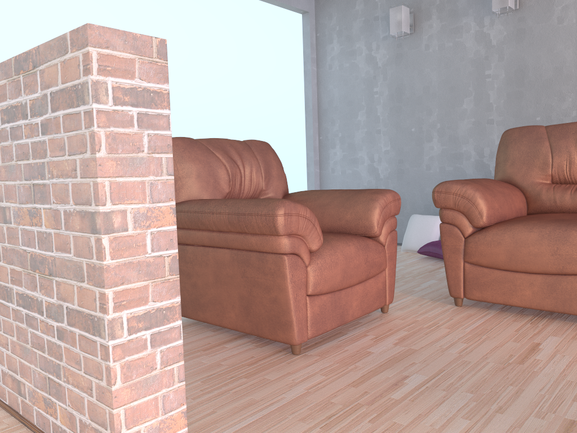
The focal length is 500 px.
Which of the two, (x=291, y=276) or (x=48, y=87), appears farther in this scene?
(x=291, y=276)

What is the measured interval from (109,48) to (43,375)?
2.96ft

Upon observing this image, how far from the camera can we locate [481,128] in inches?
162

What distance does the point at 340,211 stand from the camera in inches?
98.1

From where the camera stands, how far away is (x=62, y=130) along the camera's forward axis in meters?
1.18

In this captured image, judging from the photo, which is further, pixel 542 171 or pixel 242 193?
pixel 542 171

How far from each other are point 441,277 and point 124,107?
2660mm

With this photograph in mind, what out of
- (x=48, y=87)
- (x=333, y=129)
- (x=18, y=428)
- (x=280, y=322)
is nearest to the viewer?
(x=48, y=87)

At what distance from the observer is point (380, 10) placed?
464 centimetres

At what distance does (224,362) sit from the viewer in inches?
76.5

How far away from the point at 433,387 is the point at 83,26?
1.47 metres

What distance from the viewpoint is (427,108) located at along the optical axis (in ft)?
14.5

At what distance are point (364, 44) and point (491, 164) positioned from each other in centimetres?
168

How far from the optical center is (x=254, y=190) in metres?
2.67

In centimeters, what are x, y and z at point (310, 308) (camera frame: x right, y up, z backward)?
(9, -37, -201)

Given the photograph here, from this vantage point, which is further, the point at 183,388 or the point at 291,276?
the point at 291,276

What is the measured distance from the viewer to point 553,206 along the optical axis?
2.77m

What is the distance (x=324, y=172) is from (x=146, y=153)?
4.14 metres

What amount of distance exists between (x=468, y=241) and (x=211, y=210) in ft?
4.27

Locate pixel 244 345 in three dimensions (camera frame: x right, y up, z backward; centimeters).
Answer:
(-19, -55, -212)

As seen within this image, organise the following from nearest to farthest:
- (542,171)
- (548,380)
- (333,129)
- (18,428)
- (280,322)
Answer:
(18,428) → (548,380) → (280,322) → (542,171) → (333,129)

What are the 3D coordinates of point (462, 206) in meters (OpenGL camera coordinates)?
(0.87, 0.05, -2.50)

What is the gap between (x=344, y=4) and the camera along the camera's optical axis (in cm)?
490
